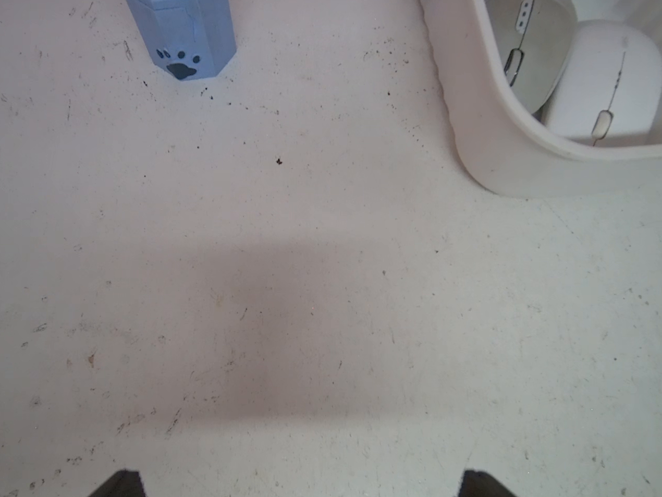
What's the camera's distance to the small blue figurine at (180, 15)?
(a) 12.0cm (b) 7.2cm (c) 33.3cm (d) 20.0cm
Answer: d
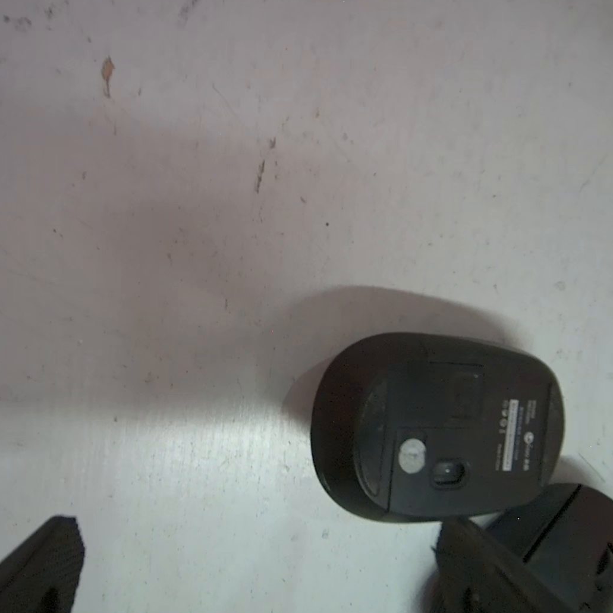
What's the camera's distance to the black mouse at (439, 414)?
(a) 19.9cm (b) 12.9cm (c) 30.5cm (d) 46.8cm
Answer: b
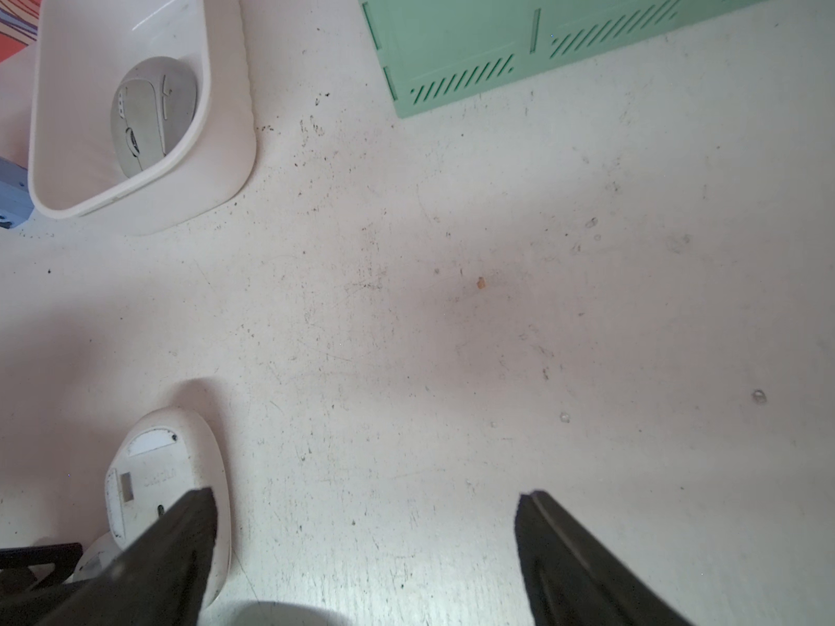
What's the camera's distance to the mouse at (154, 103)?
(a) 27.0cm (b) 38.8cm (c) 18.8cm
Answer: a
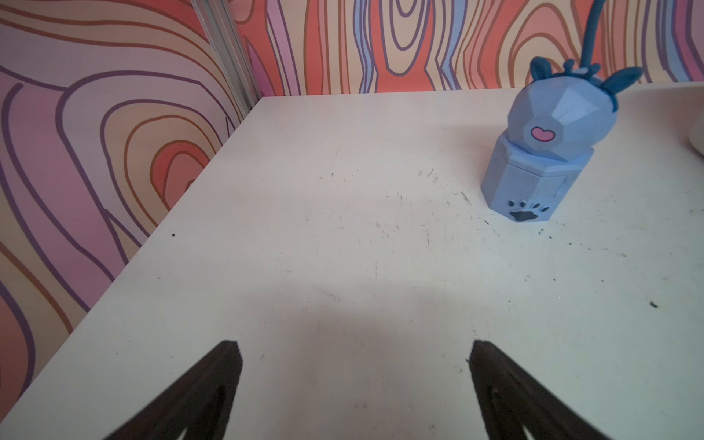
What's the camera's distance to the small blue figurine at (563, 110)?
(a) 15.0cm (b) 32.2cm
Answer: a
